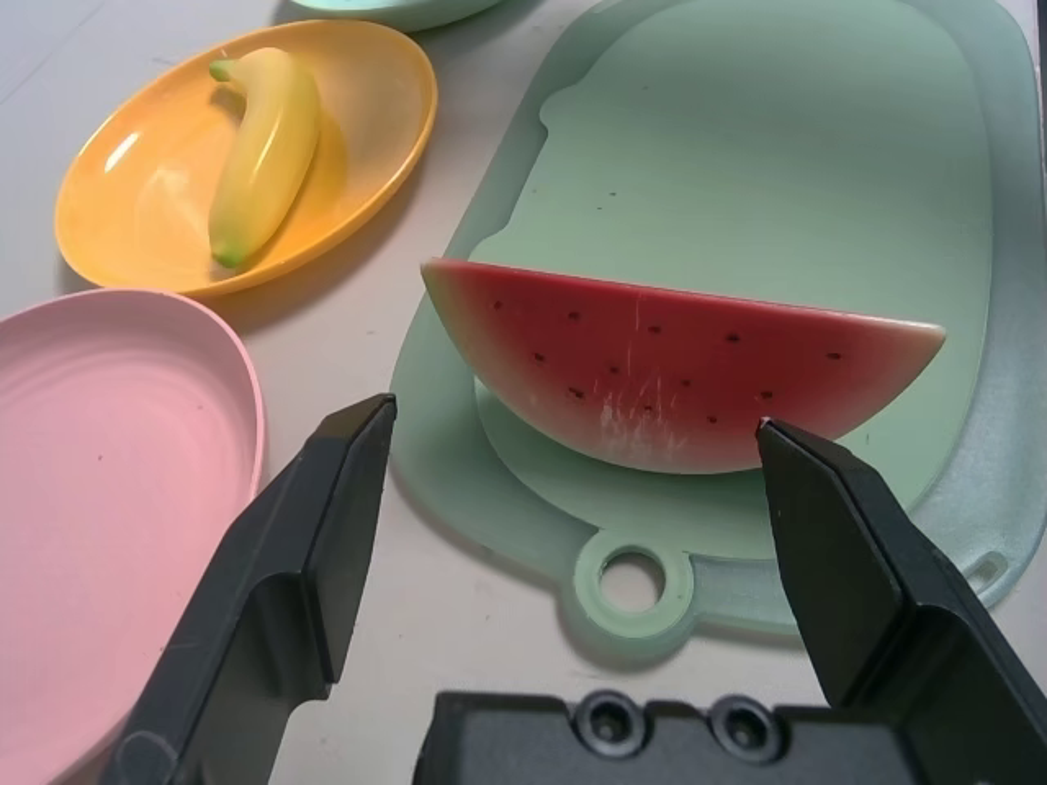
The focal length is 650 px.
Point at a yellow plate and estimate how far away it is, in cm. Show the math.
Position in the image: (139, 183)
Opposite edges: (62, 253), (431, 69)
Apparent size = √((431 − 62)² + (253 − 69)²) = 412 px
Actual size ≈ 20.3 cm
Distance = focal length × actual size ÷ apparent size = 650 × 20.3 ÷ 412 = 32.0 cm
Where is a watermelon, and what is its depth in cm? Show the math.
Position in the image: (656, 380)
Opposite edges: (460, 352), (878, 409)
Apparent size = √((878 − 460)² + (409 − 352)²) = 422 px
Actual size ≈ 11.2 cm
Distance = focal length × actual size ÷ apparent size = 650 × 11.2 ÷ 422 = 17.3 cm
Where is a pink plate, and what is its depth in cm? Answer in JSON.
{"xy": [133, 424], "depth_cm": 26.3}
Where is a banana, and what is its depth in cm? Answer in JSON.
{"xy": [267, 164], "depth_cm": 29.5}
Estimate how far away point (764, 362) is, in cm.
15.9
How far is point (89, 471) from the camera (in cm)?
25.5
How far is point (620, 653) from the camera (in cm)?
18.1
